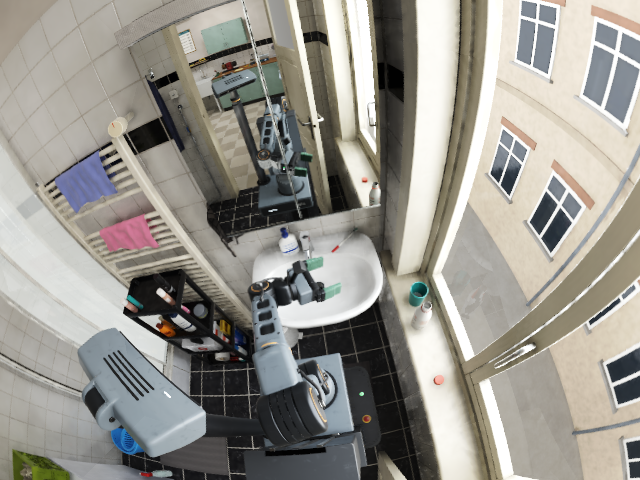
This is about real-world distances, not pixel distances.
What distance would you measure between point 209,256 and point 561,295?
4.471ft

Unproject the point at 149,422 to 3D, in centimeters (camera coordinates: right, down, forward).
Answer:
(-17.6, 18.8, 18.1)

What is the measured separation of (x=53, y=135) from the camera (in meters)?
0.570

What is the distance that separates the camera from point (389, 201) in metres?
1.067

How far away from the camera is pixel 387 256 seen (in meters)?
1.216

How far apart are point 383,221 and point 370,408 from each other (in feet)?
3.368

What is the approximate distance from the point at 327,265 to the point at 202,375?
1.409 metres

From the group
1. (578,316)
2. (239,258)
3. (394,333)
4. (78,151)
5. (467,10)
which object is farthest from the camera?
(394,333)

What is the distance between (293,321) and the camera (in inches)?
38.66

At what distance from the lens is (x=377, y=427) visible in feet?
3.752

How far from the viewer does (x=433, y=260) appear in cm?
97.8

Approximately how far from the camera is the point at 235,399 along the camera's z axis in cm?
155.3

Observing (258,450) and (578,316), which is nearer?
(578,316)

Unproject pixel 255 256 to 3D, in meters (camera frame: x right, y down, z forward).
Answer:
(-0.327, 0.084, 1.292)

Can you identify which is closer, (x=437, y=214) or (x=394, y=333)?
(x=437, y=214)

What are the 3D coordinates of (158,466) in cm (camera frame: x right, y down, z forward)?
(-124.2, 174.2, 117.6)

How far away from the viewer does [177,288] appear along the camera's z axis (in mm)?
1069

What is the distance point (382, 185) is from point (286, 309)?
2.216ft

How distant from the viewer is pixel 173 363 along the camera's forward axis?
1.541 metres

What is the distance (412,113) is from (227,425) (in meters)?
0.847

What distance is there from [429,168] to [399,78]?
0.278m

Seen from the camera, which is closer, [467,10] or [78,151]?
[467,10]

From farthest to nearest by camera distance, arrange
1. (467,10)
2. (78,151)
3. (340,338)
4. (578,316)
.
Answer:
1. (340,338)
2. (78,151)
3. (467,10)
4. (578,316)
